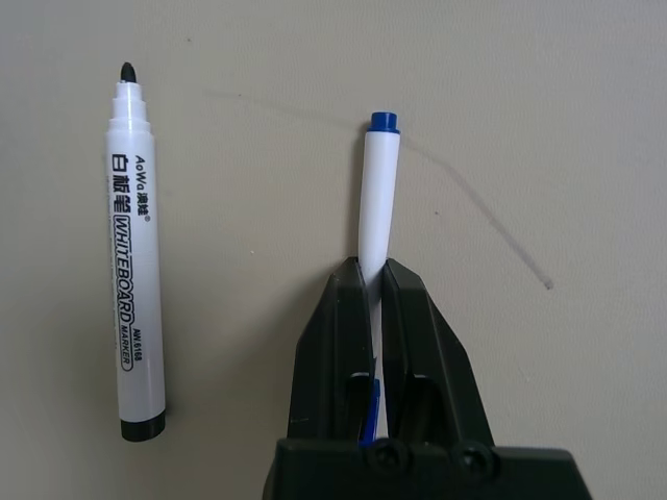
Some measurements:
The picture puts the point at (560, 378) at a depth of 5 inches.
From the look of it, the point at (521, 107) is 5 inches from the camera.
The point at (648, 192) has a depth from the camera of 5 inches.
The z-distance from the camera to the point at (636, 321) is 5 inches.
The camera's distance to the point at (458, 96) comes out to 5 inches.
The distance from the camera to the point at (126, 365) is 5 inches.
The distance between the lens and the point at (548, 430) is 5 inches.
